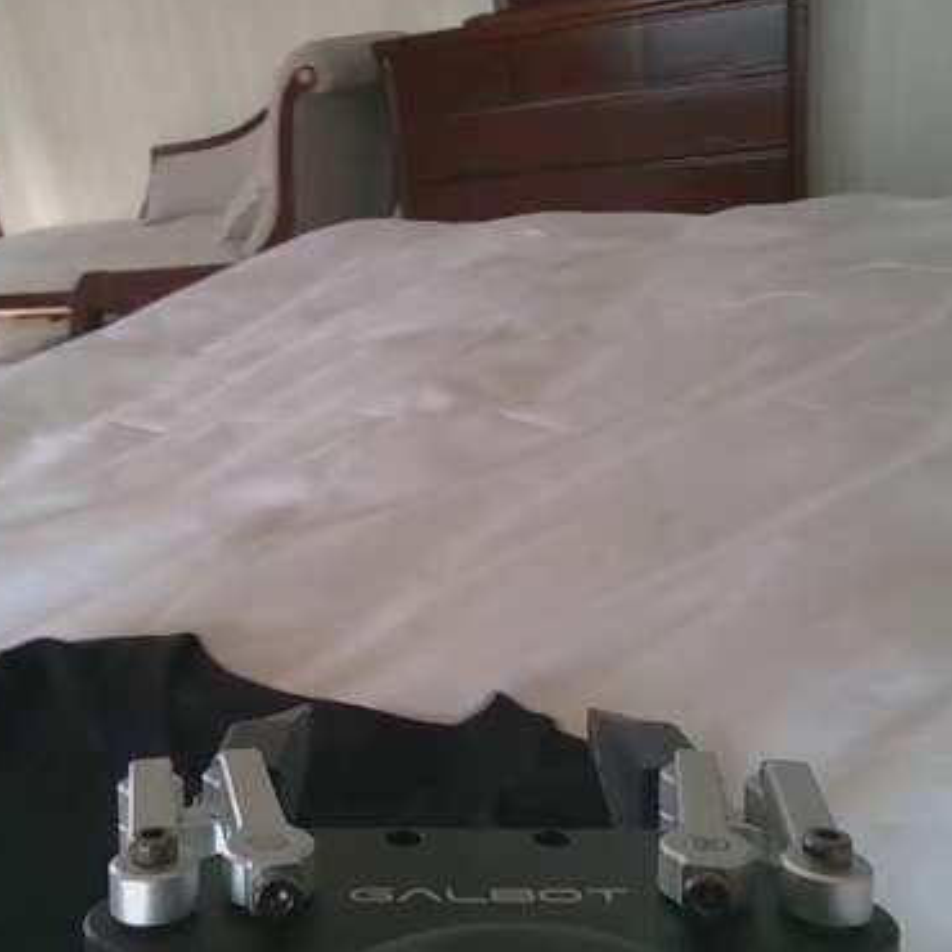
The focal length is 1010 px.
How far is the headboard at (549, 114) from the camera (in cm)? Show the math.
Real size ≈ 109.9 cm
Edge pixels: (396, 134), (805, 82)
Apparent size = √((805 − 396)² + (134 − 82)²) = 412 px
Depth = focal length × real size ÷ apparent size = 1010 × 109.9 ÷ 412 = 269.4 cm
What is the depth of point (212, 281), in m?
1.240
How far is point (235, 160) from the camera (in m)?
3.564
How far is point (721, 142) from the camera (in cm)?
258.5
